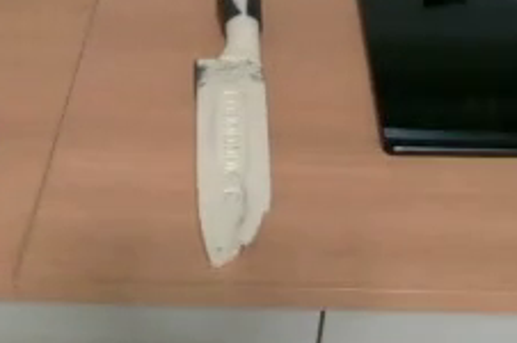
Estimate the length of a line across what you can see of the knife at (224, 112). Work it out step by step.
Physical span ≈ 4.1 cm
Edge pixels: (198, 114), (267, 110)
Apparent span = √((267 − 198)² + (114 − 110)²) = 69 px
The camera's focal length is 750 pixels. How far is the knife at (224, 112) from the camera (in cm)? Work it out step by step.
Depth = focal length × physical span ÷ apparent span = 750 × 4.1 ÷ 69 = 44.6 cm
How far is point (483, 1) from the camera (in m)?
0.552
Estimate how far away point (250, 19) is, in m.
0.514
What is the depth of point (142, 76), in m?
0.491
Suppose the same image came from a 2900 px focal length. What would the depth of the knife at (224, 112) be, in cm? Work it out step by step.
Depth = focal length × physical span ÷ apparent span = 2900 × 4.1 ÷ 69 = 172.3 cm
